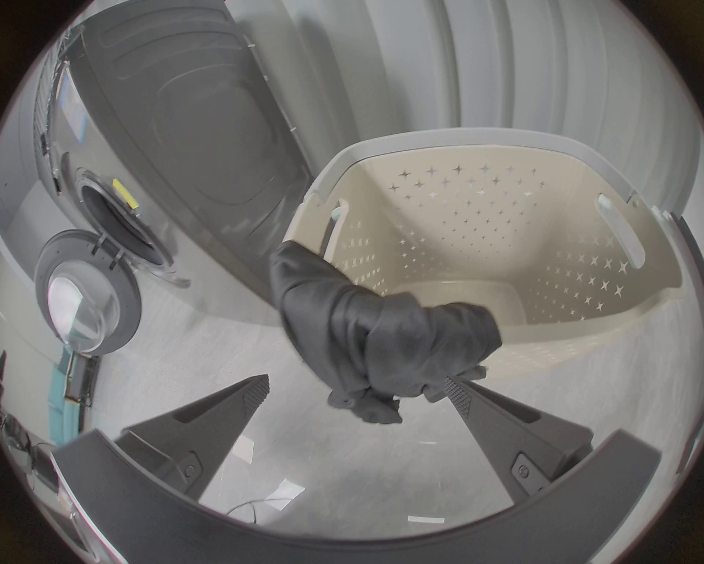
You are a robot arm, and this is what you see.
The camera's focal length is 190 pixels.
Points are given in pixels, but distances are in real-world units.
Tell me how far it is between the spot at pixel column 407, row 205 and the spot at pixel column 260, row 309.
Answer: ~0.383 m
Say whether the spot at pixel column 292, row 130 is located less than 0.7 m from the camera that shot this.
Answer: Yes.
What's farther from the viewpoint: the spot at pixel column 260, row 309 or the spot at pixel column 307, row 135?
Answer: The spot at pixel column 307, row 135, it's more distant.
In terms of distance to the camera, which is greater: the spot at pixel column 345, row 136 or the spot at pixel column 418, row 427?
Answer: Looks like the spot at pixel column 345, row 136.
